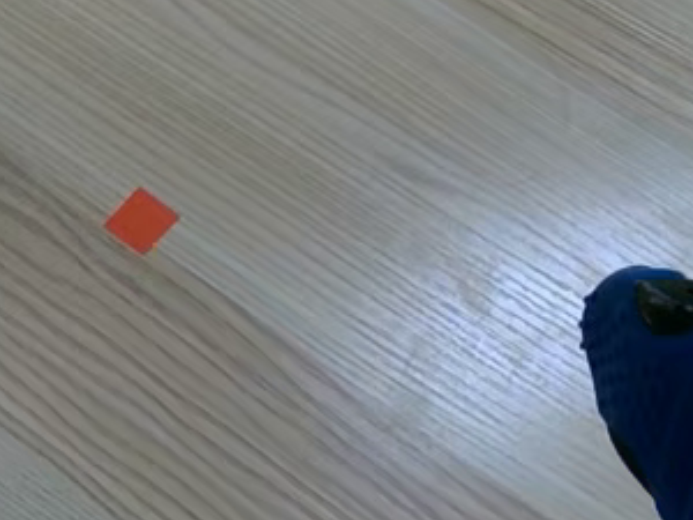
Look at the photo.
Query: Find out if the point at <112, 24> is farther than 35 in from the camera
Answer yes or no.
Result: No.
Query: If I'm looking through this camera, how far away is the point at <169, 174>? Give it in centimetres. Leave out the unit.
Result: 33.2
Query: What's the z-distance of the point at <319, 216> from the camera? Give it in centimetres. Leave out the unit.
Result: 33.4
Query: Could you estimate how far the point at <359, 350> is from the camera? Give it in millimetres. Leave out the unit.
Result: 318
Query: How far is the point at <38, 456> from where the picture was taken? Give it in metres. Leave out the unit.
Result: 0.291
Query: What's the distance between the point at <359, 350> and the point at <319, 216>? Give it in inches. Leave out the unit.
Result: 2.1
